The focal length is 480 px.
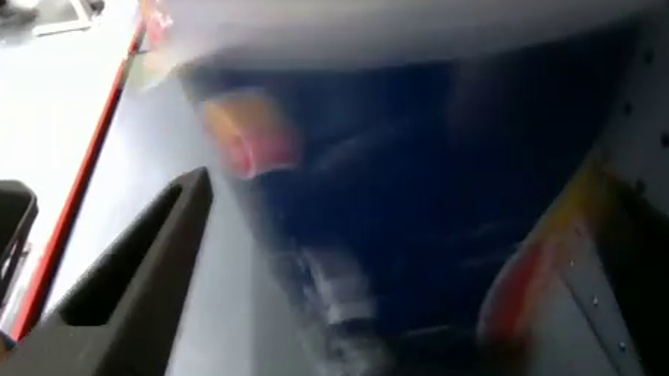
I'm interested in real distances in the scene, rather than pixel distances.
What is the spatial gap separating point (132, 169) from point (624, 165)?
0.322 metres

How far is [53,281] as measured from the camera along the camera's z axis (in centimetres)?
29.4

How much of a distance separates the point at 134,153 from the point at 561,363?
0.328m

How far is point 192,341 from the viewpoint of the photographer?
25.5 cm

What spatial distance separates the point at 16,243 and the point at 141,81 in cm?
20.6

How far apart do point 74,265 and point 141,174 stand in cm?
8.6

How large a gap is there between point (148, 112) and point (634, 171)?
0.369 metres

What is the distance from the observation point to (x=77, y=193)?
35.3 centimetres

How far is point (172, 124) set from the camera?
407 millimetres

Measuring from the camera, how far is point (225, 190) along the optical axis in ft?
1.110

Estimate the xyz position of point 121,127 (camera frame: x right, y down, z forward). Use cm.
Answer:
(-17.8, -5.1, 41.2)

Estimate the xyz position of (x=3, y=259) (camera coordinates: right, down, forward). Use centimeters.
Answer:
(-32.0, 6.9, 47.6)

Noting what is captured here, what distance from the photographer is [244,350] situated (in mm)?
248

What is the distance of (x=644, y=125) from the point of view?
0.656ft

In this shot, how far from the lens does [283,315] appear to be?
26.1 centimetres

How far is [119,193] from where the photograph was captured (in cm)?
34.9

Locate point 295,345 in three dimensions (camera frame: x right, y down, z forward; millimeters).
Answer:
(-20, 81, 246)
